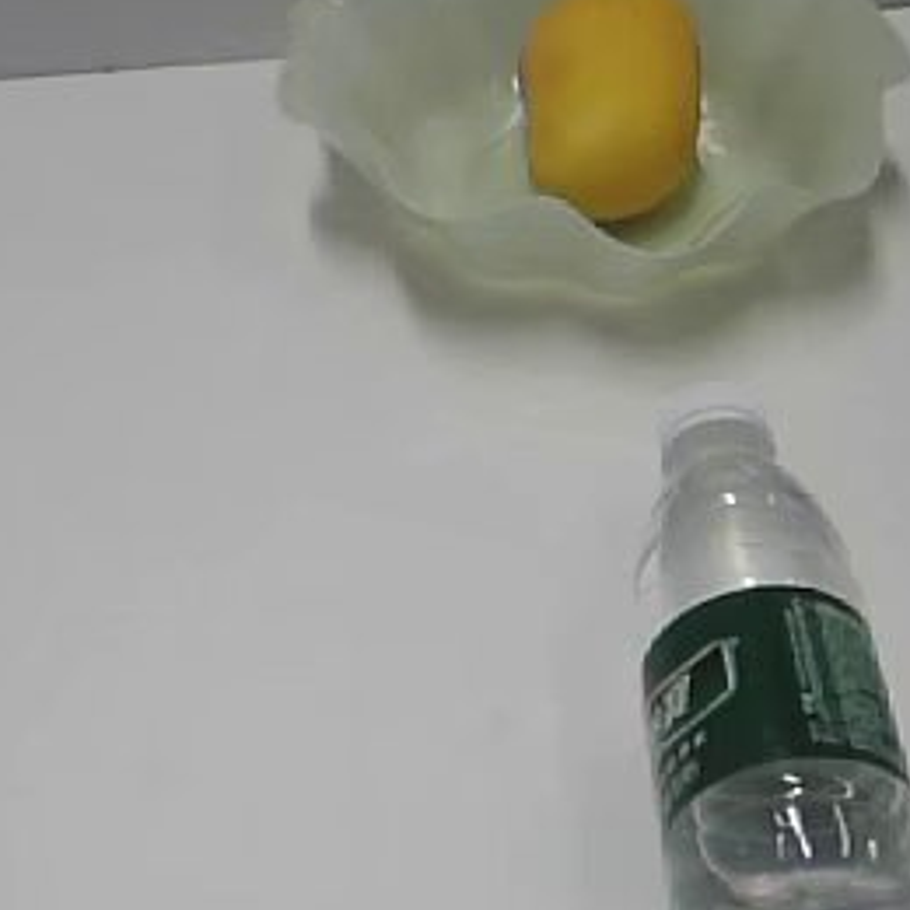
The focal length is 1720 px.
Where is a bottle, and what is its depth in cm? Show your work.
Position in the image: (799, 852)
Endpoints: (647, 711), (879, 676)
Apparent span = √((879 − 647)² + (711 − 676)²) = 235 px
True span ≈ 5.5 cm
Distance from the camera = focal length × true span / apparent span = 1720 × 5.5 / 235 = 40.3 cm
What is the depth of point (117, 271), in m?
0.593
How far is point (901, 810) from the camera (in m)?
0.383
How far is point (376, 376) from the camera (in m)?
0.556
